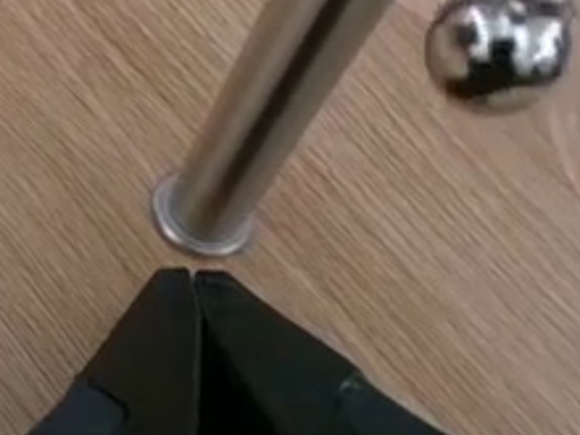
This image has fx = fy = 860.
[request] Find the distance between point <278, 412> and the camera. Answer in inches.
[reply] 2.8 inches
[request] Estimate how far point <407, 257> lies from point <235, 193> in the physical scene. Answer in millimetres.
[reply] 41 millimetres
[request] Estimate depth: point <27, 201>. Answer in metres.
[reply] 0.121 metres
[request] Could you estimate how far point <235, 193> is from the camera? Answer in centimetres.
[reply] 11.0 centimetres
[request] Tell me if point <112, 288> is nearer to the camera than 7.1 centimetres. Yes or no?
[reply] no
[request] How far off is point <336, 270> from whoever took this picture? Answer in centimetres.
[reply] 13.5 centimetres
